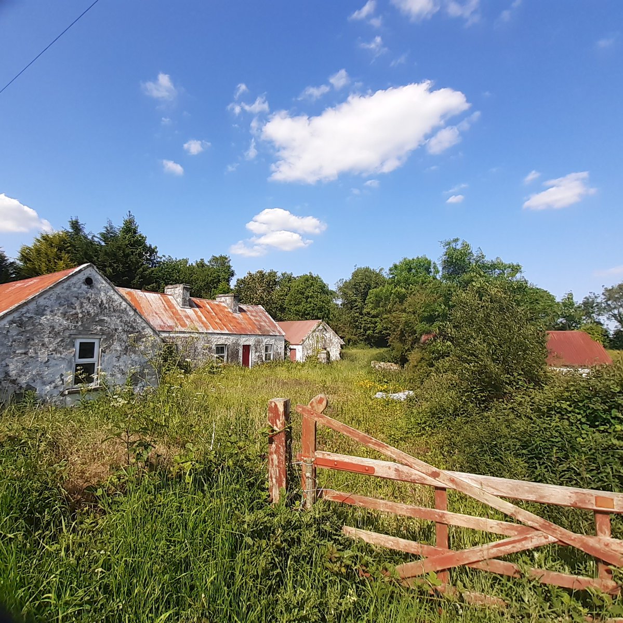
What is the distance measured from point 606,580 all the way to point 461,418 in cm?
605

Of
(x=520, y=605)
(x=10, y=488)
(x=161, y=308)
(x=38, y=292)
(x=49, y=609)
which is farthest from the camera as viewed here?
(x=161, y=308)

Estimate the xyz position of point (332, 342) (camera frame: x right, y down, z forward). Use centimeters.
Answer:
(208, 315, 3188)

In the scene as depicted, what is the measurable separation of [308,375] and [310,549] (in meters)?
15.7

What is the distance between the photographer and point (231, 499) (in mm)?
3080

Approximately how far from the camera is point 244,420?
668 centimetres

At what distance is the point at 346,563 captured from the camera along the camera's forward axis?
260 centimetres

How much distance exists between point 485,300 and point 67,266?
3300cm

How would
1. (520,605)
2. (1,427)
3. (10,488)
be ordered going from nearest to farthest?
(520,605), (10,488), (1,427)

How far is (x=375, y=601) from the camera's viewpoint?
2465 millimetres

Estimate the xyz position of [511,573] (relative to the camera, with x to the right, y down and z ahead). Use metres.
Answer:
(1.61, 2.10, 2.55)

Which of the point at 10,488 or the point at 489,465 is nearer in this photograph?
the point at 10,488

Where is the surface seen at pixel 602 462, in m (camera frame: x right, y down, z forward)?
(4.31, 2.23, 4.70)

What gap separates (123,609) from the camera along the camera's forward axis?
2.15 meters

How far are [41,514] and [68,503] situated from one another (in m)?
0.25

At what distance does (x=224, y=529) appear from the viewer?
108 inches

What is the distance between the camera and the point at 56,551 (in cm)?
253

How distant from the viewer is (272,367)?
21.6 meters

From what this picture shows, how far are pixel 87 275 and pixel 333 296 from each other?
56.6 metres

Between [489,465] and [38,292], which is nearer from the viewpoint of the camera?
[489,465]

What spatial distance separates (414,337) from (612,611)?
20496 mm

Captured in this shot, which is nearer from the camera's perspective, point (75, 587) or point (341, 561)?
point (75, 587)

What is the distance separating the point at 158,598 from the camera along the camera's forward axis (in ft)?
7.52
